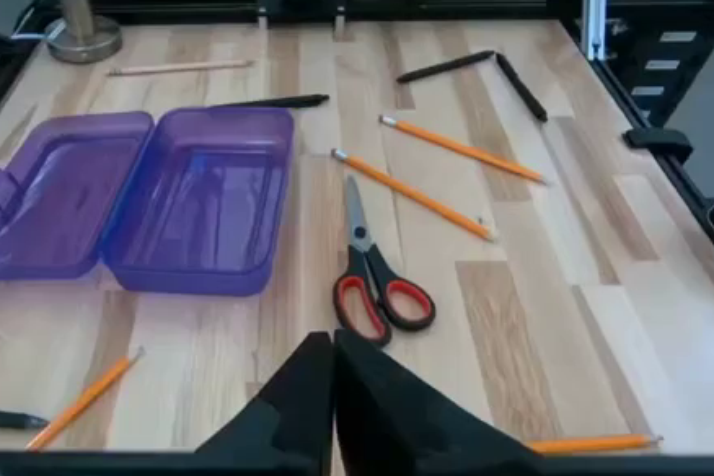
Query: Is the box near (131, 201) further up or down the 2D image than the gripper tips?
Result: The box near (131, 201) is further up in the 2D image.
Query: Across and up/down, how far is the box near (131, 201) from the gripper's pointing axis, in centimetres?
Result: You'd move 15.4 centimetres left and 5.5 centimetres down.
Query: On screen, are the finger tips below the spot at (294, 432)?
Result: No.
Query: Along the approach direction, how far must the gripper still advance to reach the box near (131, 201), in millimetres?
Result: 369 millimetres forward.
